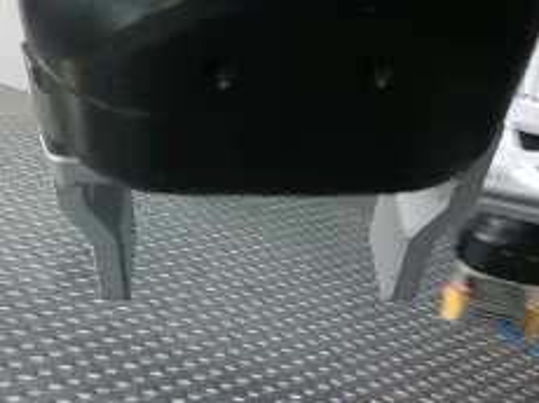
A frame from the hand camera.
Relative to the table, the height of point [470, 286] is 9.2 cm.
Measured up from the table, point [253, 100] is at 31.2 cm.
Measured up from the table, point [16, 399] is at 0.0 cm.
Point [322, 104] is 31.4 cm above the table.
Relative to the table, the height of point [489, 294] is 9.3 cm.
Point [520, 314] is 8.9 cm above the table.
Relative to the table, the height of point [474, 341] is 0.0 cm.
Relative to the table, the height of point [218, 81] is 31.4 cm.
